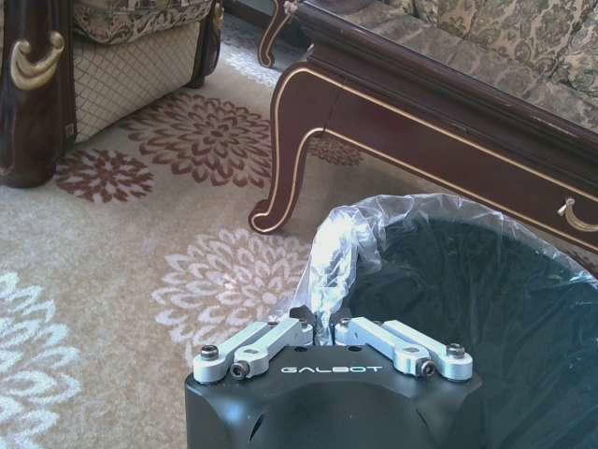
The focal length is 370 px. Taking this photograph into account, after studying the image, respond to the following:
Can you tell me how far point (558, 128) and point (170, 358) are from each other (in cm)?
73.4

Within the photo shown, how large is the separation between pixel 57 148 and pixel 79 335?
414 millimetres

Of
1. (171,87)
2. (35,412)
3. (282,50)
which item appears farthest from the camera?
(282,50)

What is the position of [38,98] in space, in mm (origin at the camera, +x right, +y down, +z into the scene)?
(-462, -235, 647)

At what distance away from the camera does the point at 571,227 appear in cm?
71.8

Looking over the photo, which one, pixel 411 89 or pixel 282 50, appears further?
pixel 282 50

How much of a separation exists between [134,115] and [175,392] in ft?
2.766

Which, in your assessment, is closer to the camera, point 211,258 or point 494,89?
point 494,89

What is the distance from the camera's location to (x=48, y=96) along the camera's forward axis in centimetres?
66.7

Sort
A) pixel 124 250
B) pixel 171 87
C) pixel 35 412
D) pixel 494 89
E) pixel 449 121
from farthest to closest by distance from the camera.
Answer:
pixel 171 87 → pixel 124 250 → pixel 449 121 → pixel 494 89 → pixel 35 412

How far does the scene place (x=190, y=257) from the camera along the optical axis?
2.519 ft

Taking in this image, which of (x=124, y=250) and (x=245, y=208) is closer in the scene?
(x=124, y=250)

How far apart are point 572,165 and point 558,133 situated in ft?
0.293

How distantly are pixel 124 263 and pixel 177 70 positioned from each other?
727 millimetres

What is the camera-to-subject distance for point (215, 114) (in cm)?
126.5

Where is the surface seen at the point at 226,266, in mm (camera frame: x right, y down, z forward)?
(-155, 75, 785)

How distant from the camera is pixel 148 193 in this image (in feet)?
2.832

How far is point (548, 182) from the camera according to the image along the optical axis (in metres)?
0.678

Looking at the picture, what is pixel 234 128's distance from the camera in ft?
4.068

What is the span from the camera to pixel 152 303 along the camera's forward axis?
0.659m

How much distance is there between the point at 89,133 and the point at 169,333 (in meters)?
0.538

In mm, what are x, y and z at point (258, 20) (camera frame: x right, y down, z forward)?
(-266, -1362, 2360)

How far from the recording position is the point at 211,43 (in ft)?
4.154
